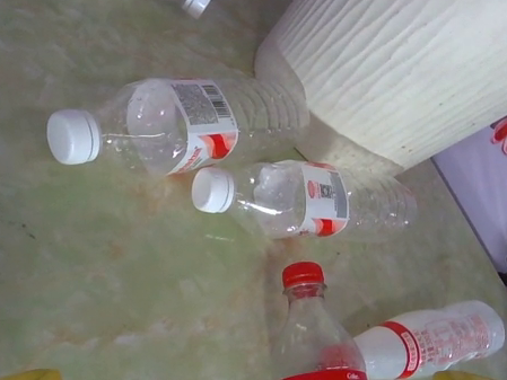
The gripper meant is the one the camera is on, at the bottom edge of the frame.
> What is the vertical displacement of the ribbed cream-white round bin near (412,51) from the gripper axis in the end effector's frame? Round it. Tell me briefly.
0.02 m up.
> How far away from the fingertips is the small bottle near (283,199)? Round it. Tell me briefly.
Close to 0.24 m.
> Is the tool tip left of the ribbed cream-white round bin near (412,51)?
yes
> Along the tool's pointing axis, how far past the tip is the ribbed cream-white round bin near (412,51)? Round it. Tell me briefly.
Around 0.31 m to go.
